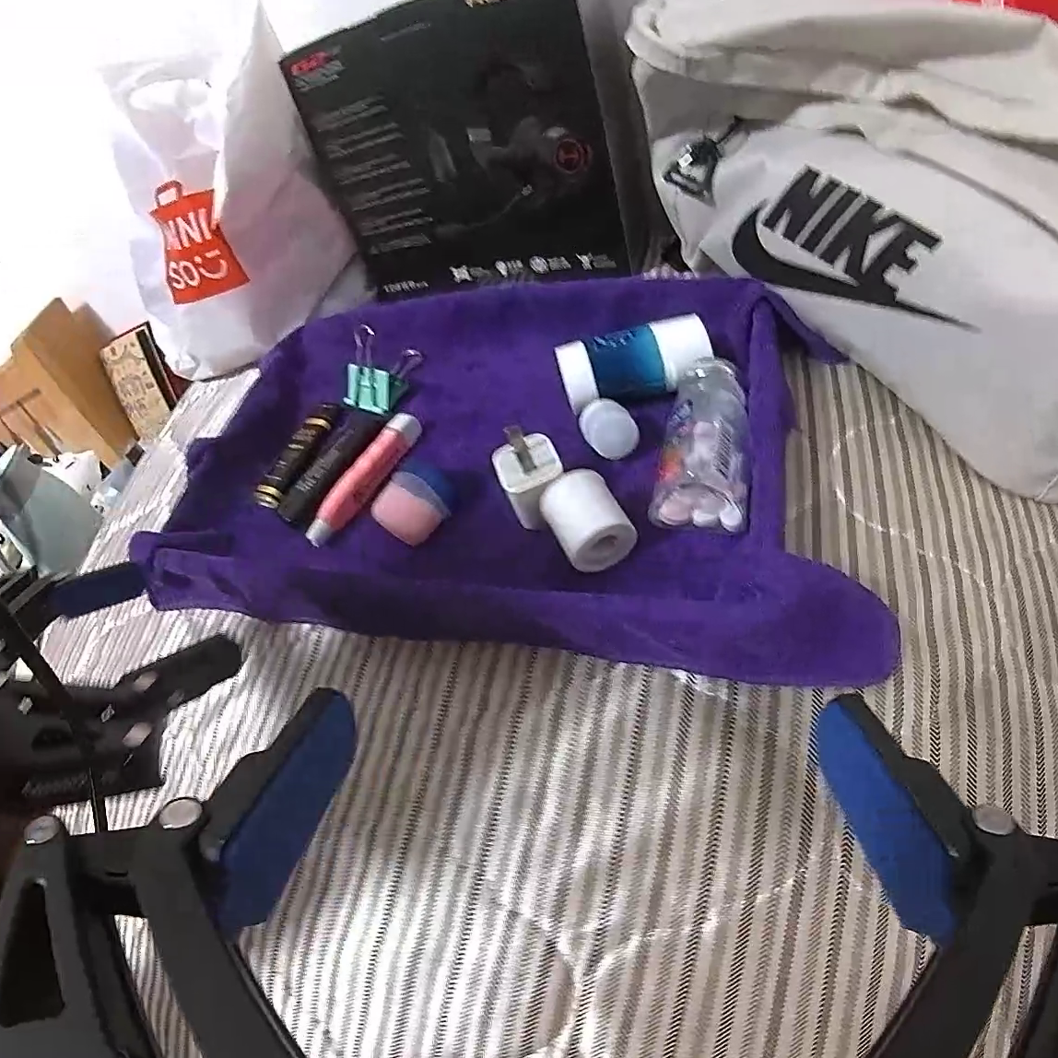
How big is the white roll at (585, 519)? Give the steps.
Real size ≈ 4.2 cm
Opposite edges: (558, 478), (615, 564)
Apparent size = sqrt((615 - 558)^2 + (564 - 478)^2) = 103 px
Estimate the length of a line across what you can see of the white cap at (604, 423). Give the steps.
Real size ≈ 3.1 cm
Opposite edges: (589, 403), (629, 454)
Apparent size = sqrt((629 - 589)^2 + (454 - 403)^2) = 65 px
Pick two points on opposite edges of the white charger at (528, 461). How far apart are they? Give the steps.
Real size ≈ 3.5 cm
Opposite edges: (513, 508), (537, 434)
Apparent size = sqrt((537 - 513)^2 + (508 - 434)^2) = 78 px
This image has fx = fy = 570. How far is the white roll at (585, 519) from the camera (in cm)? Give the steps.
Depth = focal length * real size / apparent size = 570 * 4.2 / 103 = 23.2 cm
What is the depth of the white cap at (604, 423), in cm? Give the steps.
Depth = focal length * real size / apparent size = 570 * 3.1 / 65 = 27.2 cm
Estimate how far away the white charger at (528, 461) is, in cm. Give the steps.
Depth = focal length * real size / apparent size = 570 * 3.5 / 78 = 25.6 cm
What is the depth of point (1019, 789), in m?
0.149
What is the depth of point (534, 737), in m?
0.206
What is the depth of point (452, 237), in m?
0.364
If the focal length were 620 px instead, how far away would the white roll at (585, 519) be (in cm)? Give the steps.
Depth = focal length * real size / apparent size = 620 * 4.2 / 103 = 25.3 cm
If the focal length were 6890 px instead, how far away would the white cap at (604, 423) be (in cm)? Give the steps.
Depth = focal length * real size / apparent size = 6890 * 3.1 / 65 = 328.6 cm
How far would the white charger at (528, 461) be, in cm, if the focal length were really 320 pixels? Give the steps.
Depth = focal length * real size / apparent size = 320 * 3.5 / 78 = 14.4 cm
